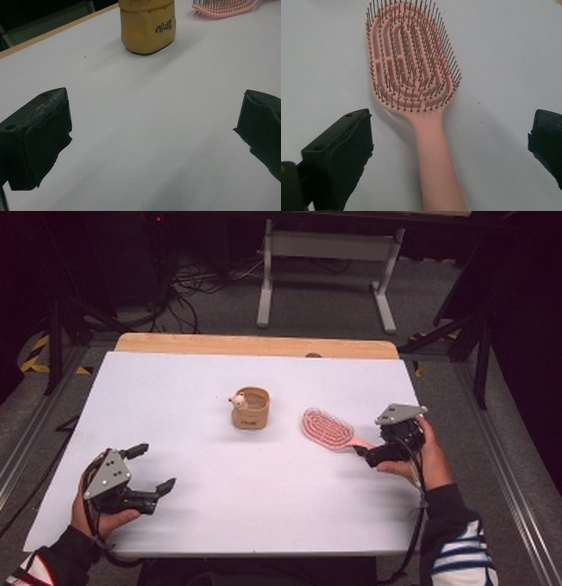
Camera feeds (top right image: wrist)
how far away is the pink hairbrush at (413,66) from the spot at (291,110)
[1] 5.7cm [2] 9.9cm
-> 2
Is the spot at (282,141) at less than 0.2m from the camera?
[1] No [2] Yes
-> 2
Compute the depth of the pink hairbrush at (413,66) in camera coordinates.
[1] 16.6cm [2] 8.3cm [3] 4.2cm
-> 1
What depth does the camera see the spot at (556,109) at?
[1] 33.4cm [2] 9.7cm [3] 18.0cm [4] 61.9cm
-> 3
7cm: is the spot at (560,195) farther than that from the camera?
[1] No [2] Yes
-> 2
